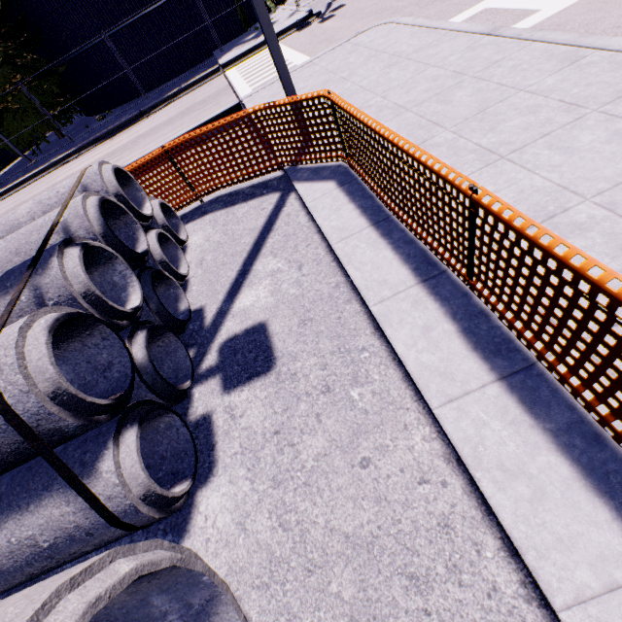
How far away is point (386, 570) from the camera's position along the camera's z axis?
7.18 ft

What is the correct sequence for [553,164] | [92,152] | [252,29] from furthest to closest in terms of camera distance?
[252,29], [92,152], [553,164]

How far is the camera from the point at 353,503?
250cm

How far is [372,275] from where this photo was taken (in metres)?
3.67

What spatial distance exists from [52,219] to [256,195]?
3.44 metres

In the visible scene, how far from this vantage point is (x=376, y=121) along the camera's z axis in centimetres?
349

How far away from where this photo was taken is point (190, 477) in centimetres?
301

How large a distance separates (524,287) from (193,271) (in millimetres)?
4760

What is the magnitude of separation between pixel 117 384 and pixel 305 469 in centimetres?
190

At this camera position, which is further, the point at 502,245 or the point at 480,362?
the point at 480,362

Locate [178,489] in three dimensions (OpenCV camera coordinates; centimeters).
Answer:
(-124, 166, 290)

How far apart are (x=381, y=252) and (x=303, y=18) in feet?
57.5

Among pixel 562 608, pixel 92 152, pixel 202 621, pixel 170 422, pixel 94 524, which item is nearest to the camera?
pixel 562 608

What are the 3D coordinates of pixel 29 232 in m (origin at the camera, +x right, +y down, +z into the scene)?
(-3.30, -0.92, 3.64)

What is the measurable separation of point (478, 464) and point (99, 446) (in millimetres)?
2933

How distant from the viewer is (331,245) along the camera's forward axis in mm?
4254

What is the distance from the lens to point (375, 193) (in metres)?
4.59

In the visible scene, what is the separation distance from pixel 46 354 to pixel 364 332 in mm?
2748

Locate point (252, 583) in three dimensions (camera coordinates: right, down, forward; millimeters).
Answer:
(-459, 2126, 2426)

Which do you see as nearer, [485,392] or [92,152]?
[485,392]

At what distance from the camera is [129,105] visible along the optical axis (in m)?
19.0

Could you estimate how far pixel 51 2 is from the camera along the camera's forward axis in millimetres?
16375

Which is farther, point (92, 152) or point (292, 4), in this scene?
point (292, 4)
